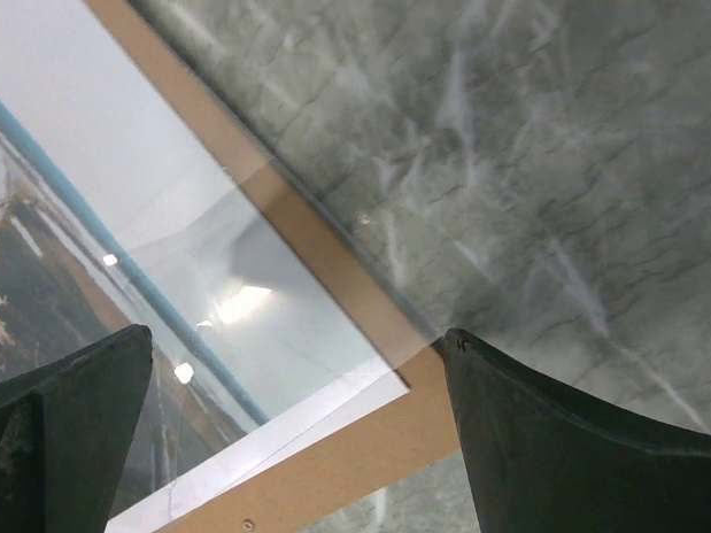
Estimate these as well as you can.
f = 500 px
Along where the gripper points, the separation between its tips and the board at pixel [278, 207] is 4cm.
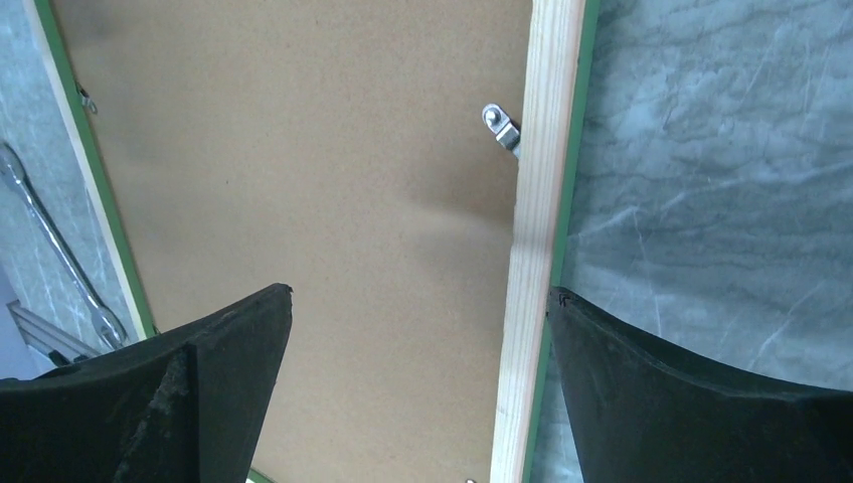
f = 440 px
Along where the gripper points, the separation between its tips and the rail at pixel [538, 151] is 3cm.
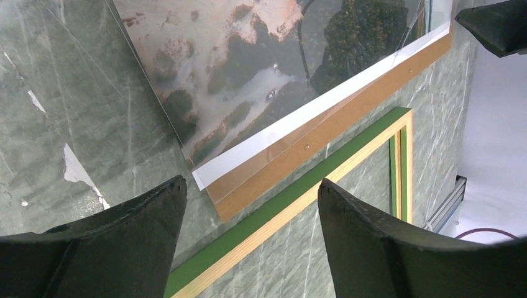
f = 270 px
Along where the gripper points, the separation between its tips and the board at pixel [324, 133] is 10cm.
